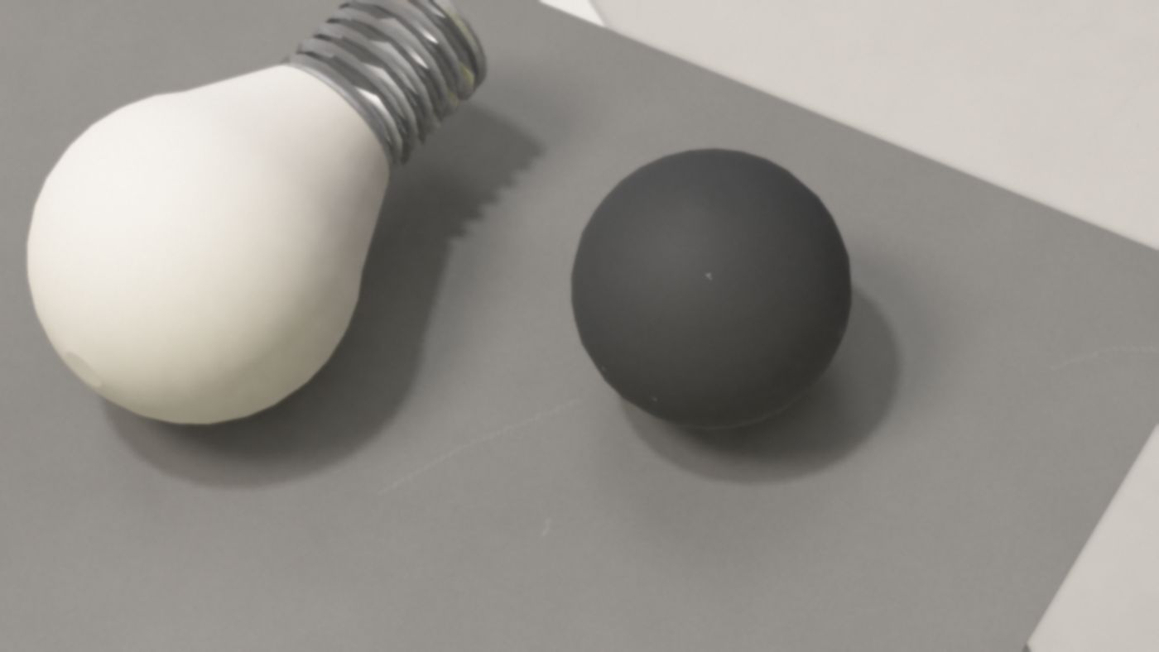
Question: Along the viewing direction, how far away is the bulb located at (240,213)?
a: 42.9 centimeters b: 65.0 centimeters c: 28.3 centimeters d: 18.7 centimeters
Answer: a

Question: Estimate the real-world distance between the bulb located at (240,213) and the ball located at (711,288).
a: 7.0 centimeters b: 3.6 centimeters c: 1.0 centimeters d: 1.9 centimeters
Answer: a

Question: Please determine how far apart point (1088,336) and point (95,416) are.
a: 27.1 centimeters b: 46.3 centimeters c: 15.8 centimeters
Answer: c

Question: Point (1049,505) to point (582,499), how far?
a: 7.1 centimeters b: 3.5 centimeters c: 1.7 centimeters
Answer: a

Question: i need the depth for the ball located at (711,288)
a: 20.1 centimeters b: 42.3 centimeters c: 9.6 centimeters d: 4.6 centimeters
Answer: b

